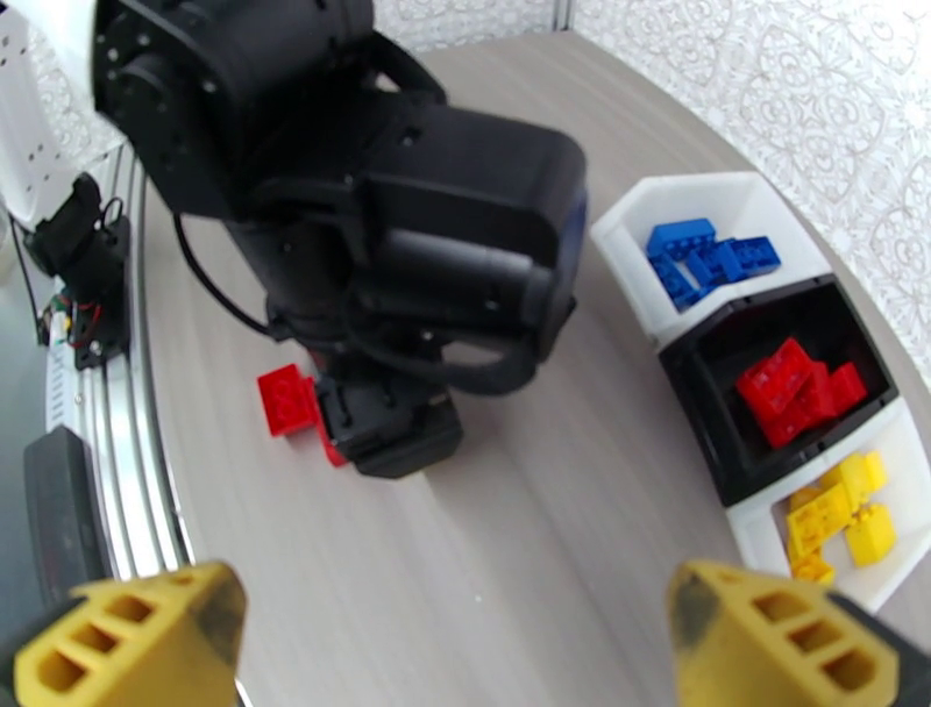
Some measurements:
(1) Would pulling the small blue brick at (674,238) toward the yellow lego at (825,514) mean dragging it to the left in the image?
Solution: no
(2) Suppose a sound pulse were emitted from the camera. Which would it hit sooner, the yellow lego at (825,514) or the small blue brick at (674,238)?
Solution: the yellow lego
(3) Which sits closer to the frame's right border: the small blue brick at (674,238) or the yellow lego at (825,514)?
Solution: the yellow lego
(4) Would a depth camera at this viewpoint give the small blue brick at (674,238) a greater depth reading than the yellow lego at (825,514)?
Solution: yes
